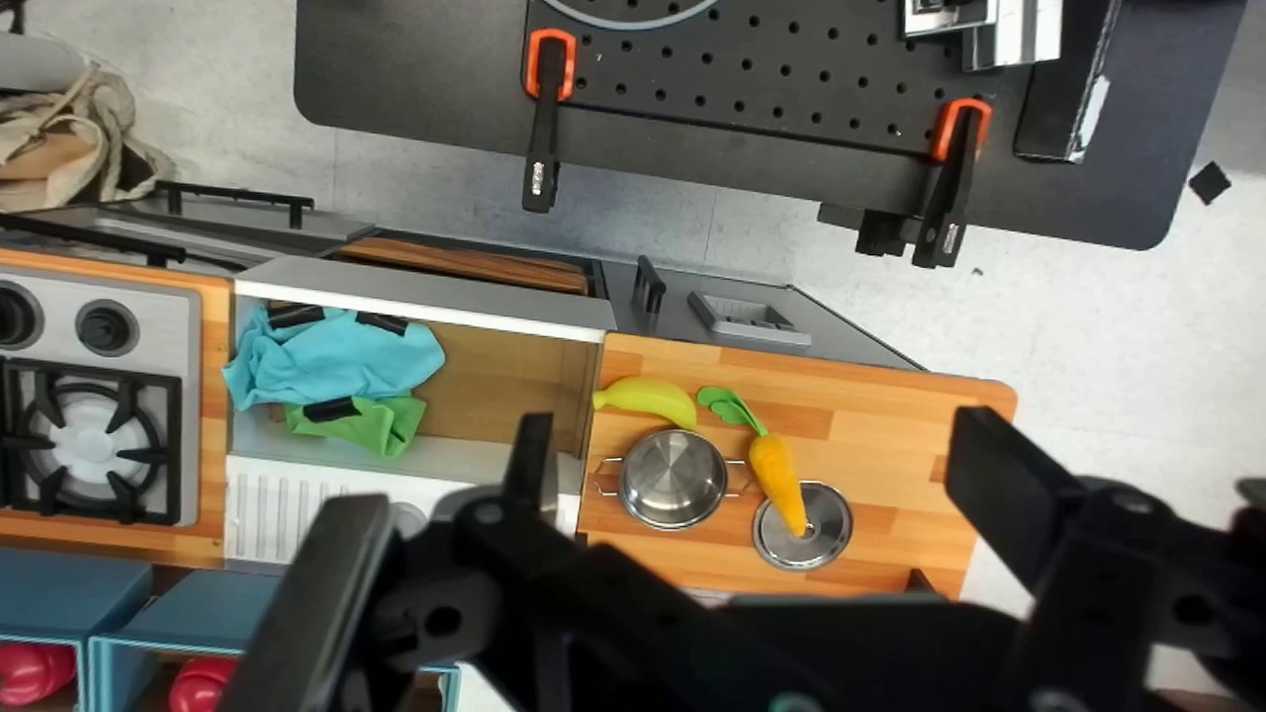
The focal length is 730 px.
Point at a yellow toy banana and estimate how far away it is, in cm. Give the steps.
Pixel: (647, 399)
Edges: (602, 389), (697, 409)
Size in pixels = sqrt((697 - 602)^2 + (409 - 389)^2) = 97 px
Actual size: about 8.9 cm
Distance from the camera = focal length * actual size / size in pixels = 730 * 8.9 / 97 = 67.0 cm
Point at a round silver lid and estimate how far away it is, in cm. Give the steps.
Pixel: (830, 534)
Edges: (758, 552), (848, 505)
Size in pixels = sqrt((848 - 758)^2 + (552 - 505)^2) = 102 px
Actual size: about 10.0 cm
Distance from the camera = focal length * actual size / size in pixels = 730 * 10.0 / 102 = 71.6 cm
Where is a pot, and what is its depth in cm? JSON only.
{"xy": [675, 477], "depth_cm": 69.3}
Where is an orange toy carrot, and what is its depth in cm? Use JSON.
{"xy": [775, 477], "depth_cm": 67.7}
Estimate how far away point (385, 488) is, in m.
0.69
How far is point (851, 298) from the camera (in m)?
1.29
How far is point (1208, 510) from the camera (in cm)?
143.5
